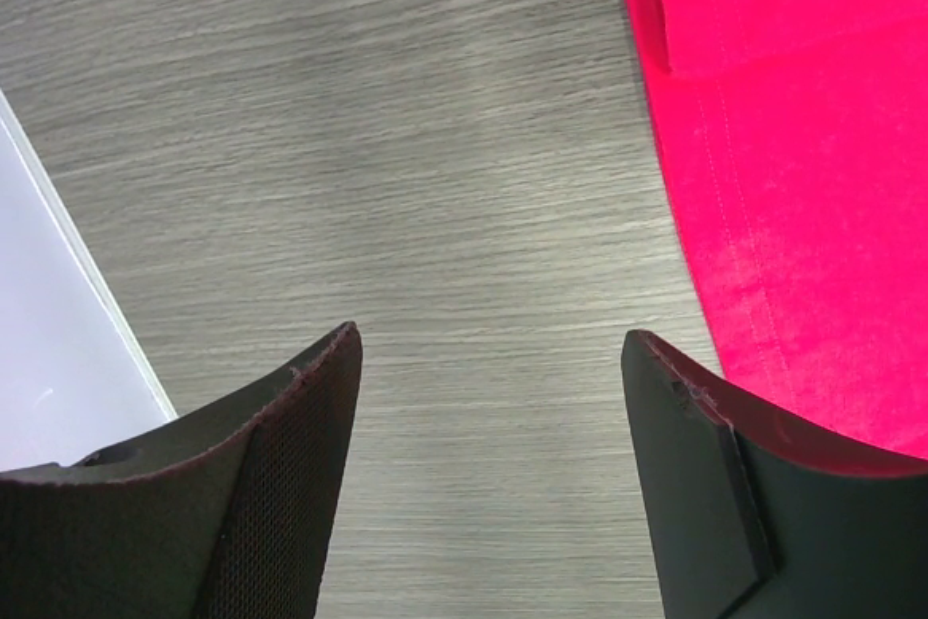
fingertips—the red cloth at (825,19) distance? 13.5 cm
